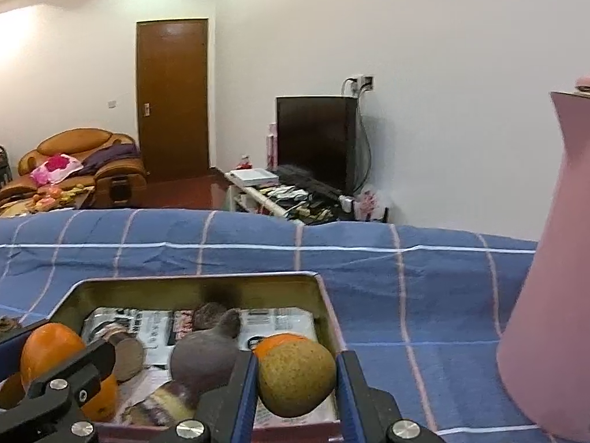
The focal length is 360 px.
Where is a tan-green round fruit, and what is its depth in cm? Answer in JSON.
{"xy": [297, 379], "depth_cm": 10.4}
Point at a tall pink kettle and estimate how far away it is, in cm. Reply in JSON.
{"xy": [582, 293], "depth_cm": 15.3}
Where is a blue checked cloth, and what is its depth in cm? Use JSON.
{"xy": [422, 301], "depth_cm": 28.7}
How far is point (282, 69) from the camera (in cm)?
221.0
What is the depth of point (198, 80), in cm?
380.6
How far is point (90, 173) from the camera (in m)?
2.923
